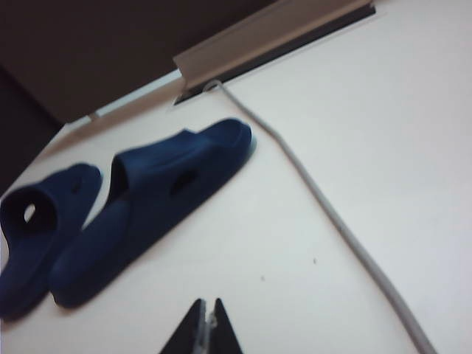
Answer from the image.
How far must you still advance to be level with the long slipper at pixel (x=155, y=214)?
That'd be 0.209 m.
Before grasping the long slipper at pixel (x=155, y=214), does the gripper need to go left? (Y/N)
Y
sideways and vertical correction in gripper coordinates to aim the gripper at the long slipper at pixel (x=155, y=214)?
It's 0.082 m to the left and 0.132 m down in the gripper's frame.
